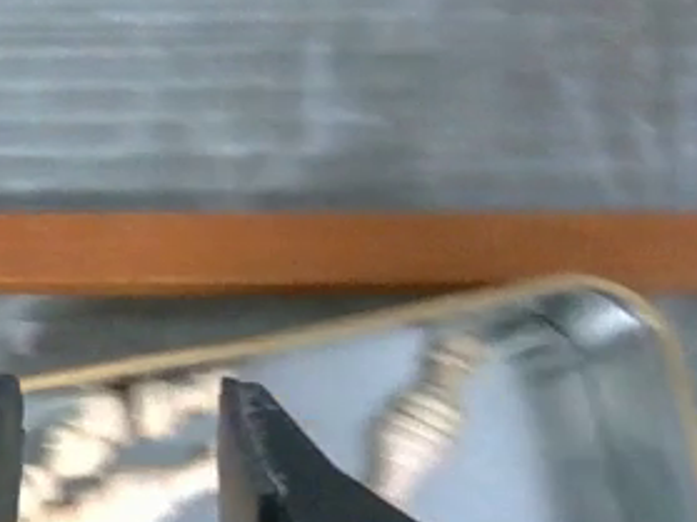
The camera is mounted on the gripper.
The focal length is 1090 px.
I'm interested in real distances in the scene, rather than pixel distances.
**Question:** I want to know how far pixel (151, 126) is from pixel (655, 348). Roughly is fine.
**Answer:** 6 inches

**Question:** What depth does the camera see pixel (151, 126) at? Roughly is fine.
**Answer:** 12 inches

**Question:** How far away from the viewer does pixel (73, 216) sit? Roughly is fine.
**Answer:** 11 inches

**Question:** If you measured straight from pixel (73, 216) to pixel (261, 300) with a ruler, what would you get? Roughly is fine.
**Answer:** 2 inches

**Question:** In terms of distance to the camera, which is greater: pixel (655, 348) or pixel (465, 81)?
**Answer:** pixel (465, 81)

**Question:** the depth at pixel (343, 238)? Roughly is fine.
**Answer:** 11 inches

